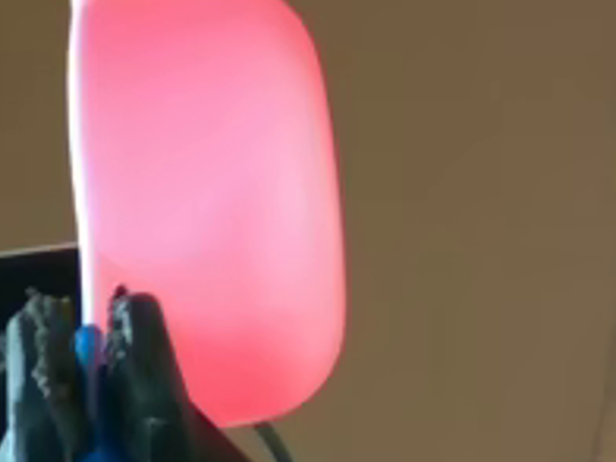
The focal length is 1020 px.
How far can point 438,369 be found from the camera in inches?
32.07

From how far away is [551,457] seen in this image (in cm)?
82.6

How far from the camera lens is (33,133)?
76.6 cm

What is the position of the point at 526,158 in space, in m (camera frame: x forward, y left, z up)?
(0.826, -0.157, 0.051)

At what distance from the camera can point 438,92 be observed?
816 millimetres

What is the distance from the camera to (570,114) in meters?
0.832

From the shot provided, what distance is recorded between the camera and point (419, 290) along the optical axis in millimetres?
813

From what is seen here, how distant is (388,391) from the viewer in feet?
2.656

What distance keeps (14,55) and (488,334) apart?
41.9 cm

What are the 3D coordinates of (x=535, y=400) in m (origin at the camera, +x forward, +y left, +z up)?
(0.825, -0.171, -0.132)

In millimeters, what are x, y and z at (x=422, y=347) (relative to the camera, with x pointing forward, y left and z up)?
(813, -85, -91)

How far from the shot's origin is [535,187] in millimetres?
827

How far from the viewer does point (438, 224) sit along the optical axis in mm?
815
